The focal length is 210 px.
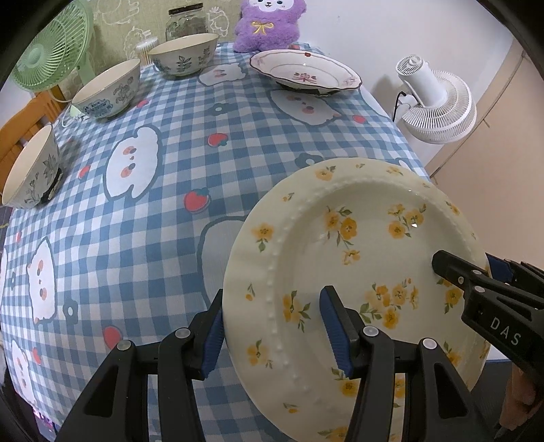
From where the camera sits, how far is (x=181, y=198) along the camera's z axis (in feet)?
0.559

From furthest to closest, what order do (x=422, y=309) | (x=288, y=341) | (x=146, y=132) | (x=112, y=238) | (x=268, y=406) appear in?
(x=146, y=132)
(x=112, y=238)
(x=422, y=309)
(x=288, y=341)
(x=268, y=406)

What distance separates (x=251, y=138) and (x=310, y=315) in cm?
17.9

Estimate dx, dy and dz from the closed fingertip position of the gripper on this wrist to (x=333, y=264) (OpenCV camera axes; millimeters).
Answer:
(39, -17, 1)

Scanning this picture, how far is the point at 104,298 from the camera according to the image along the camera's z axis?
130 mm

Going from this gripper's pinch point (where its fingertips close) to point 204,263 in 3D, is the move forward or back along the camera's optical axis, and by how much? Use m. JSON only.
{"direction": "forward", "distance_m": 0.020}

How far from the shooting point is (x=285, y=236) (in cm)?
11.5

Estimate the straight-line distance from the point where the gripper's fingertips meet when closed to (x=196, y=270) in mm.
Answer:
62

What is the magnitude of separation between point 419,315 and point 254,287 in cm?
12.0

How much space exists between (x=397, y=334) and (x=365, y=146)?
202 millimetres

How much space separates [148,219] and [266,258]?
122 millimetres

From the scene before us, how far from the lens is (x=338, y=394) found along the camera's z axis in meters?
0.084

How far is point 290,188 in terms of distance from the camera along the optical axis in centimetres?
12.8

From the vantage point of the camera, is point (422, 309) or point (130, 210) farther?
point (130, 210)

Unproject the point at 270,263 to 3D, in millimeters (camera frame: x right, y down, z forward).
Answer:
(-2, 13, 108)

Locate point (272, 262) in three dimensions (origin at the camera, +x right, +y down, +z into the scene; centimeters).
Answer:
(-0.1, 1.3, 10.8)

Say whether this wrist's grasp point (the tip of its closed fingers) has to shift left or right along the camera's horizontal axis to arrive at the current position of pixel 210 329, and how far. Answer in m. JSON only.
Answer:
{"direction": "left", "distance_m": 0.027}

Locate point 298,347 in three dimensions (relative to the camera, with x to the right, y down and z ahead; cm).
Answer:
(1.3, 5.9, 10.0)

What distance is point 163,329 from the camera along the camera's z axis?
12.9 cm

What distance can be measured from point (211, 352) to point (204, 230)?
0.106 m

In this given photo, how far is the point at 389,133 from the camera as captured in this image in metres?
0.233

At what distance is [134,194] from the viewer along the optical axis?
0.552 ft

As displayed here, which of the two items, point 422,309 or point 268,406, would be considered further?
point 422,309

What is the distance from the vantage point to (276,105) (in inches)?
9.11

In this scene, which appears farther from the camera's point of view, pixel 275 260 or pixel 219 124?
pixel 219 124

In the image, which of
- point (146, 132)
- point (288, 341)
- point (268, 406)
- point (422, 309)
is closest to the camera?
point (268, 406)

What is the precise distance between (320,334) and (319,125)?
8.68 inches
